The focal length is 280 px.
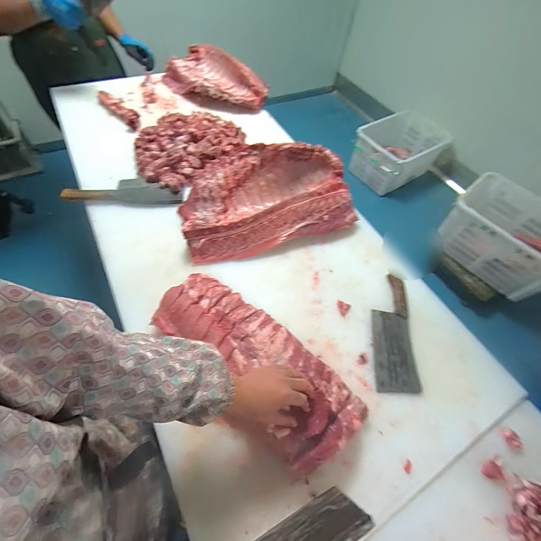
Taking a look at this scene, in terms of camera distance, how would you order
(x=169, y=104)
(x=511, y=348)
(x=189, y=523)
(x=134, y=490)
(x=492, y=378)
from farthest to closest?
1. (x=511, y=348)
2. (x=169, y=104)
3. (x=492, y=378)
4. (x=189, y=523)
5. (x=134, y=490)

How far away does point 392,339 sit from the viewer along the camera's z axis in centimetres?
72.7

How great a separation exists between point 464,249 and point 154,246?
1.73 m

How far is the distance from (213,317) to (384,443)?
0.46 metres

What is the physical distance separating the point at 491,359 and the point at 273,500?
63.5 centimetres

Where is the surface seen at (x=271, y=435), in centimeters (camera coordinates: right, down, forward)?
(0.2, 34.2, 58.7)

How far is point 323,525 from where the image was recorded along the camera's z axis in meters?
0.45

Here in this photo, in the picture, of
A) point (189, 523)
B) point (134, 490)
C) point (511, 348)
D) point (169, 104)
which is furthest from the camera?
point (511, 348)

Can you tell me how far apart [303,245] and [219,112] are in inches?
31.98

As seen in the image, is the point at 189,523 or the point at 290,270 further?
the point at 290,270

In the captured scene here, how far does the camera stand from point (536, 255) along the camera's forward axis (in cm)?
145.1

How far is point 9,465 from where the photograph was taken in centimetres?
20.5

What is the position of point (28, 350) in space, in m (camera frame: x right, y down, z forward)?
(-0.229, 0.076, 0.267)

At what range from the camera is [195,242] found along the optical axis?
0.79m

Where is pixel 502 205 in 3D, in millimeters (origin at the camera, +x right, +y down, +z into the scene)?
(1461, -408, 1779)

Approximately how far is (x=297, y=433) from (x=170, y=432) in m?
0.26

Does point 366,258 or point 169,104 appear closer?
point 366,258

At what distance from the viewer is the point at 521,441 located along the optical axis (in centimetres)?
62.3

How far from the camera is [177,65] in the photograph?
1.39 meters

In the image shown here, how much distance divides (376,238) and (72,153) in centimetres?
189.0

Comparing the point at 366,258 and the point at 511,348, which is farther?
the point at 511,348

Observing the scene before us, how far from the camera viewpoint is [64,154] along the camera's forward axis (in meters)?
2.16

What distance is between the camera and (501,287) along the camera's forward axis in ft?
5.37
